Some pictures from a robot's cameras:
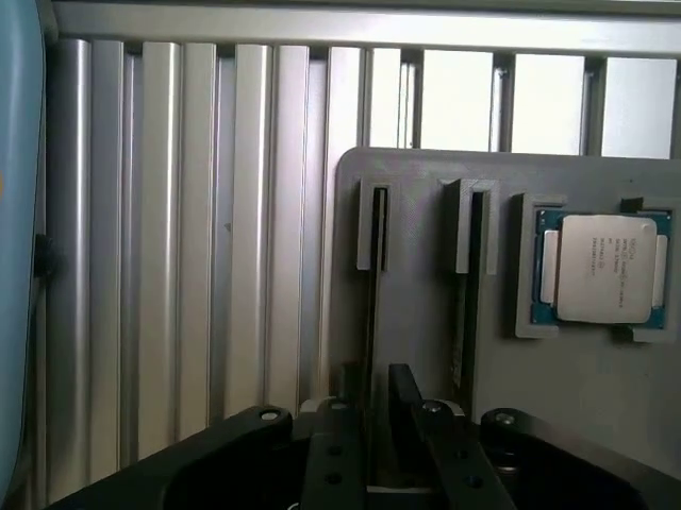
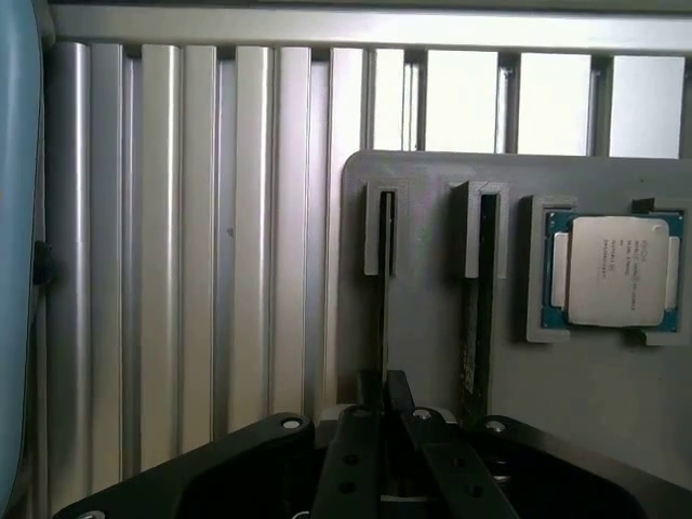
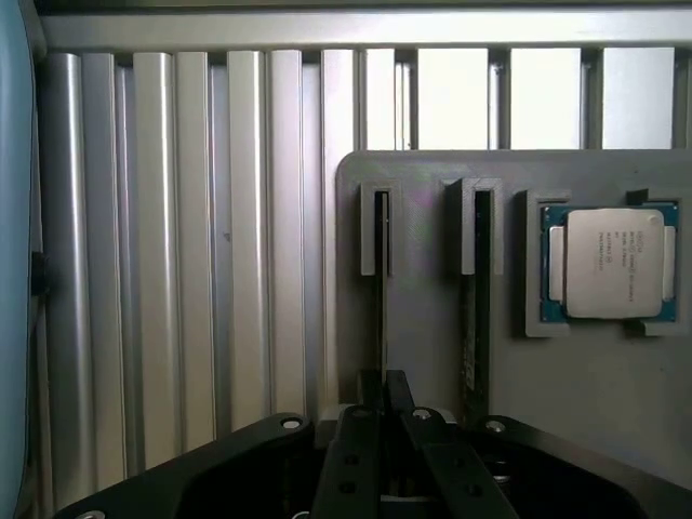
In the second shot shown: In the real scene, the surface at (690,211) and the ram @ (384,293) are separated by 12.4 centimetres, point to point.
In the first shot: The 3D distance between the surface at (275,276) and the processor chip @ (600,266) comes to 13.4 centimetres.
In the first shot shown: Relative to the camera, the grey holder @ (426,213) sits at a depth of 17.9 centimetres.
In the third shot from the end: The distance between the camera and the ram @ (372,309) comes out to 17.2 centimetres.
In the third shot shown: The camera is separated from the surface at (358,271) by 18.1 centimetres.
